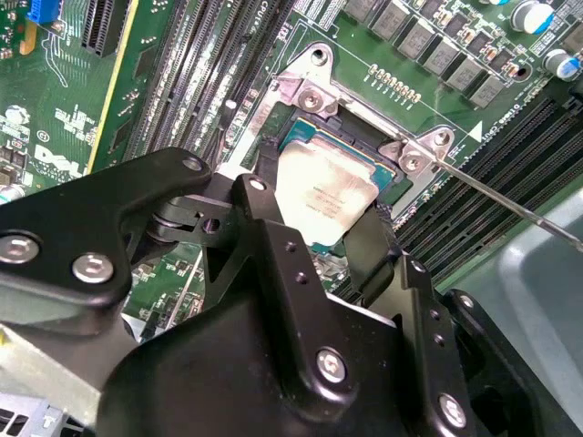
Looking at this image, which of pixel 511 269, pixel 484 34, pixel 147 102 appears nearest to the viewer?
pixel 484 34

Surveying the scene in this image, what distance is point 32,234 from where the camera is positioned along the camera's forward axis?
0.200 ft

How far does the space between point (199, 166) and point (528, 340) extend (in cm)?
14.0

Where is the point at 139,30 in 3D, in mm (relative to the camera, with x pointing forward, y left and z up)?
(99, 42, 52)

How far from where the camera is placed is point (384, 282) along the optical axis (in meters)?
0.12

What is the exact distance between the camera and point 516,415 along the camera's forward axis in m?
0.08

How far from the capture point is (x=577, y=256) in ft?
0.46

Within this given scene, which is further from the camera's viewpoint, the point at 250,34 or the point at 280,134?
the point at 280,134

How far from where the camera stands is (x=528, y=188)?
146 mm

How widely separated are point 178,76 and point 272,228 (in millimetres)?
77

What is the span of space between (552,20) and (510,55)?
0.01 meters

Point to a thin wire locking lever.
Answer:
[509,204]

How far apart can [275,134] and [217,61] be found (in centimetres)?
3.3

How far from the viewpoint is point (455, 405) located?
0.07 meters

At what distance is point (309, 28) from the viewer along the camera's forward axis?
0.12 meters

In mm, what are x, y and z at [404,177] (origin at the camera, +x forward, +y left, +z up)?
(148, -47, 16)

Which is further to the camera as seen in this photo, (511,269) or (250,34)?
(511,269)

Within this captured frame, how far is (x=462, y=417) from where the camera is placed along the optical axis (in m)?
0.07
